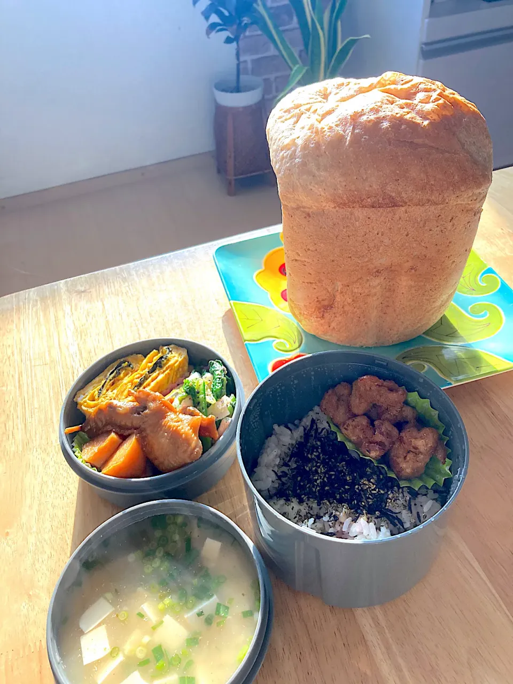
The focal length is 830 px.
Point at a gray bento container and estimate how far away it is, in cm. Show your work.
Position in the image: (319, 551)
Opposite edges: (317, 354), (363, 607)
Apparent size = sqrt((363 - 317)^2 + (607 - 354)^2) = 257 px
Physical size: about 13.3 cm
Depth = focal length * physical size / apparent size = 830 * 13.3 / 257 = 43.0 cm
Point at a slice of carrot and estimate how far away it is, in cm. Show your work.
Position in the image: (126, 459)
Opposite edges: (112, 475), (140, 442)
Apparent size = sqrt((140 - 112)^2 + (475 - 442)^2) = 43 px
Physical size: about 2.4 cm
Depth = focal length * physical size / apparent size = 830 * 2.4 / 43 = 46.3 cm
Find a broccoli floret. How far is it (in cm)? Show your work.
Position in the image: (218, 379)
Opposite edges: (216, 359), (219, 398)
Apparent size = sqrt((219 - 216)^2 + (398 - 359)^2) = 39 px
Physical size: about 2.4 cm
Depth = focal length * physical size / apparent size = 830 * 2.4 / 39 = 51.1 cm
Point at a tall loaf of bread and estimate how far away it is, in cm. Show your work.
Position in the image: (376, 203)
Opposite edges: (362, 344), (390, 72)
Apparent size = sqrt((390 - 362)^2 + (344 - 72)^2) = 273 px
Physical size: about 16.7 cm
Depth = focal length * physical size / apparent size = 830 * 16.7 / 273 = 50.8 cm
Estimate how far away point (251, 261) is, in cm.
63.4
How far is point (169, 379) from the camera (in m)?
0.516
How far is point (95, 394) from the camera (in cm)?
50.6
